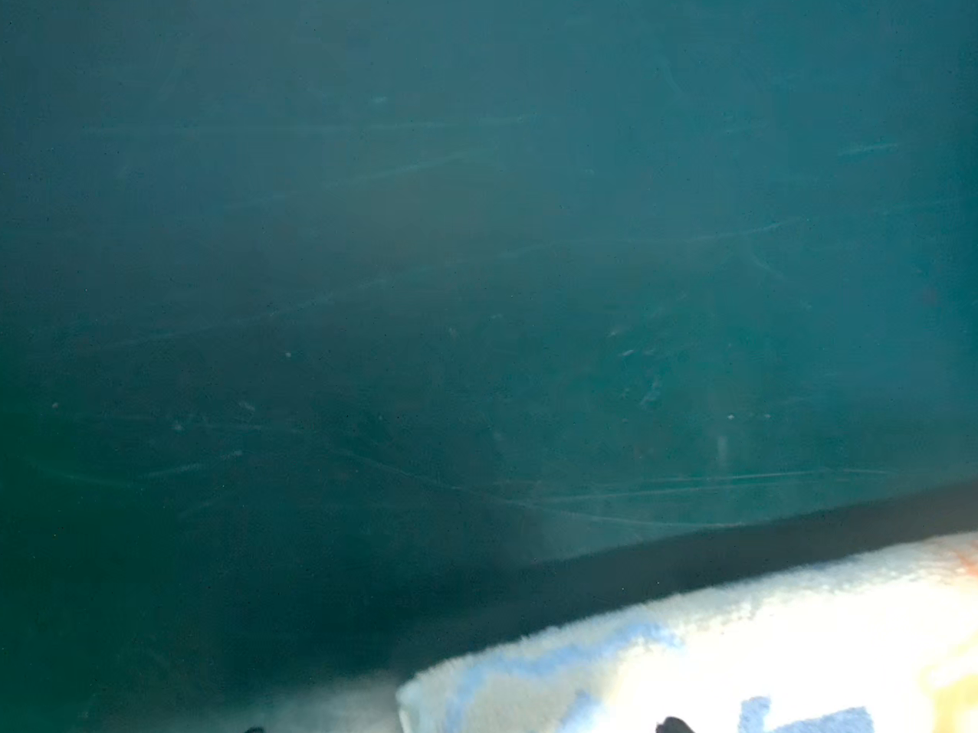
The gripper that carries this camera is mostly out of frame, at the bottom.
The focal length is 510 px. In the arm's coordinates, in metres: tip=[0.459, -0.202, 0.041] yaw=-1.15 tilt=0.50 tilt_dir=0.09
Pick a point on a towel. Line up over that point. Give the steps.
Towel: at (946, 697)
Spot straight below the gripper: (439, 672)
Offset right in the image ≈ 0.132 m
Offset up in the image ≈ -0.014 m
Image right, in the arm's axes = (cos(yaw), sin(yaw)) = (cos(-1.15), sin(-1.15)) = (0.408, -0.913)
Image up, in the arm's axes = (-sin(yaw), cos(yaw)) = (0.913, 0.408)
Move = offset right · image right + offset up · image up = 0.132 · (0.408, -0.913) + (-0.014) · (0.913, 0.408) = (0.041, -0.126) m
Goal = tip + move = (0.459, -0.202) + (0.041, -0.126) = (0.500, -0.328) m
Distance to move = √(0.041² + (-0.126)²) = 0.133 m
Lined up before moving (within 0.02 m)? 0.133 ≥ 0.02, so no
